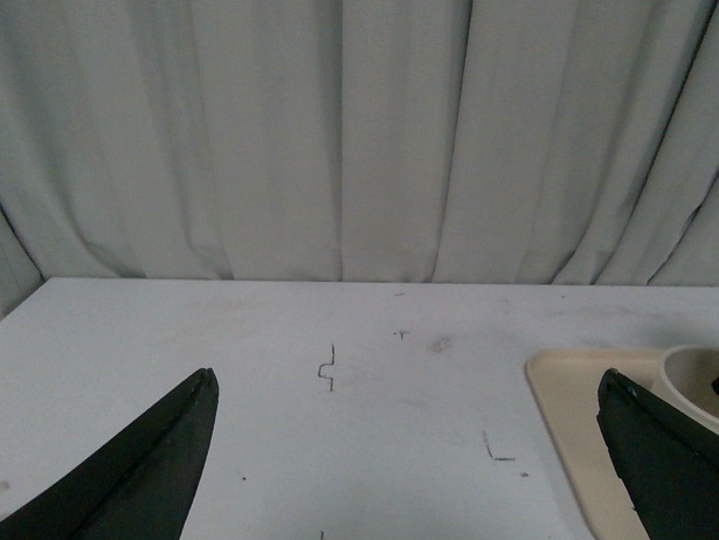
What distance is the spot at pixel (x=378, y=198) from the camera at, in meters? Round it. The camera is 0.53 m from the spot at pixel (x=378, y=198).
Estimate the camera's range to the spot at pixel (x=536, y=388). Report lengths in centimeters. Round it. Its depth is about 45 cm.
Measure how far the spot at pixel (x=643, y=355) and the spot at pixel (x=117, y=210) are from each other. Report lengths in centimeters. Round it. I get 61 cm.
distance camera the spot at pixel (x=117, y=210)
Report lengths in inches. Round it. The depth is 22 in.
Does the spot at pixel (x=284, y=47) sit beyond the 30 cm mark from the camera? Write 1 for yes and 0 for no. 1
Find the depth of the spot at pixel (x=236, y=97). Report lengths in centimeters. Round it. About 46 cm from the camera.
